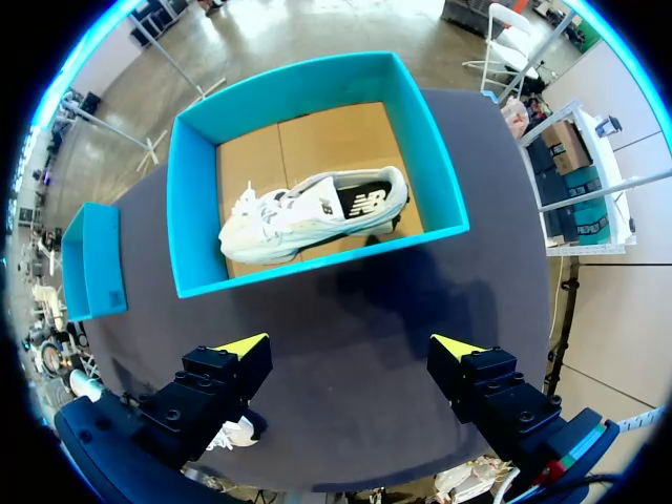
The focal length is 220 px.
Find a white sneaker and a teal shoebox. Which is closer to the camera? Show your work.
White sneaker: pixel (332, 205), depth ≈ 25.2 cm
Teal shoebox: pixel (292, 91), depth ≈ 28.4 cm
Depths: 25.2 < 28.4
Closer to the camera: white sneaker
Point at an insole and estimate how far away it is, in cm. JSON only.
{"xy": [360, 200], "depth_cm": 31.8}
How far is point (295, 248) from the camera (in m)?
0.303
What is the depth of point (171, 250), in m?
0.224
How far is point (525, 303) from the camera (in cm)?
36.4
